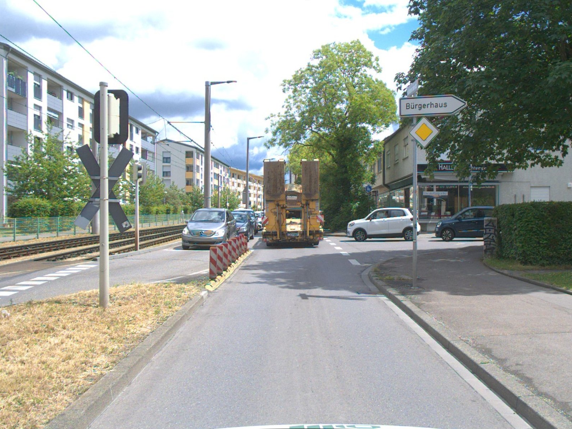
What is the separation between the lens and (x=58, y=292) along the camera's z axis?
34.6 ft

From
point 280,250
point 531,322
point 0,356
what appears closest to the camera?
point 0,356

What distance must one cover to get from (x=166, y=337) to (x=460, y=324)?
12.0 feet

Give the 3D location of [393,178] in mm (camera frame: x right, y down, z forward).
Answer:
(7841, -2480, 41703)

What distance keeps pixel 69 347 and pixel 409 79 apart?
13929 millimetres

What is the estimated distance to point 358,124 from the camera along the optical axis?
119 ft

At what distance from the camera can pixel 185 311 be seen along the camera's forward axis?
817 cm

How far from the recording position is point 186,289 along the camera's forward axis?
10.00 metres

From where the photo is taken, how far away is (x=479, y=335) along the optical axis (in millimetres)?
6779

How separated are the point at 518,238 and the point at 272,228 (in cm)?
1152

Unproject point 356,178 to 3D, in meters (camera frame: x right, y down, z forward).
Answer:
(4.75, -2.32, 38.60)

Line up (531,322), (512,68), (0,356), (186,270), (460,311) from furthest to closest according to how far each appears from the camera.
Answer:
(186,270)
(512,68)
(460,311)
(531,322)
(0,356)

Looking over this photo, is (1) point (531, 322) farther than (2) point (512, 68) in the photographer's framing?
No

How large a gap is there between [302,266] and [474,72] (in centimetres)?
672

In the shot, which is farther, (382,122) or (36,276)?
(382,122)

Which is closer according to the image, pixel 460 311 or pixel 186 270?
pixel 460 311

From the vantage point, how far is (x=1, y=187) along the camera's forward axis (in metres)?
46.8

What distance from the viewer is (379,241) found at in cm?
2813

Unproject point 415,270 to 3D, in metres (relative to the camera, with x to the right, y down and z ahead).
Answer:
(3.16, 1.30, 13.95)

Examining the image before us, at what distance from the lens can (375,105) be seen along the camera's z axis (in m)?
37.0

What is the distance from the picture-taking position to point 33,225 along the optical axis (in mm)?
35989

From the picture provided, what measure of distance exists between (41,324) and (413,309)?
518cm

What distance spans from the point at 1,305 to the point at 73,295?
111cm
